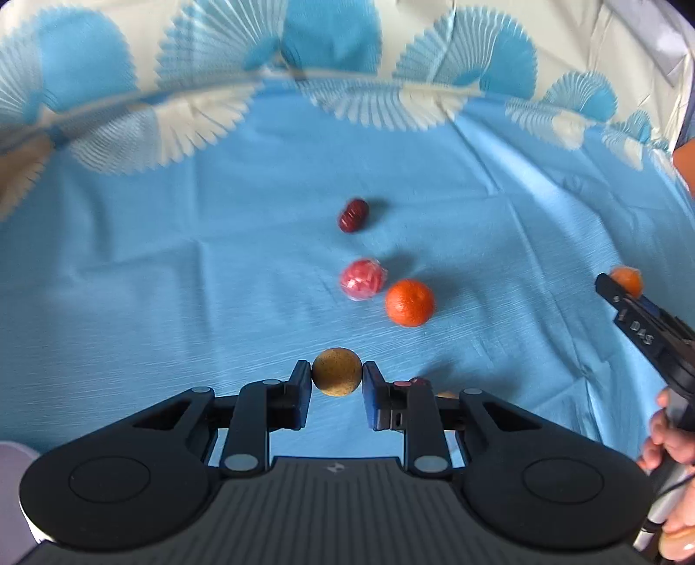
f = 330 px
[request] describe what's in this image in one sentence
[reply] A black two-jaw gripper holds a small round brownish-orange item above a cloth with a few small round items on it, while a hand at the right holds another gripping tool with an orange item at its tip.
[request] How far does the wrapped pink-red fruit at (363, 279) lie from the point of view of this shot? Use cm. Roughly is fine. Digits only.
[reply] 24
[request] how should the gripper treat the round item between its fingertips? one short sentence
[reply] Hold it with light, even pressure so it doesn't get crushed or slip out.
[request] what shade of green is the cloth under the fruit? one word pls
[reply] Blue
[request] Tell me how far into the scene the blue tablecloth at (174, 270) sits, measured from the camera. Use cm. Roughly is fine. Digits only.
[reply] 24
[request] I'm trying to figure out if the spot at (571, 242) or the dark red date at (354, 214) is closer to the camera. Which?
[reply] dark red date at (354, 214)
